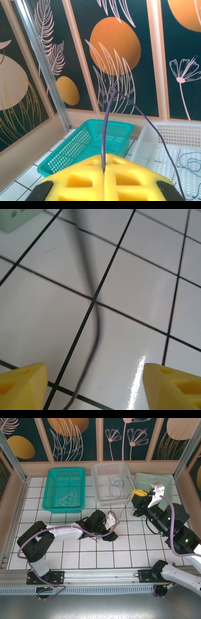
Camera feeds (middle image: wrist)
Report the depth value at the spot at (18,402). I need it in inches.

2.4

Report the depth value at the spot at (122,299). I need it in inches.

8.2

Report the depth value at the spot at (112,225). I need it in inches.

10.2

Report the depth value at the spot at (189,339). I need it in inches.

8.3

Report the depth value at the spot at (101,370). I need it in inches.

6.6

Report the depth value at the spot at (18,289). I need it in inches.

6.9

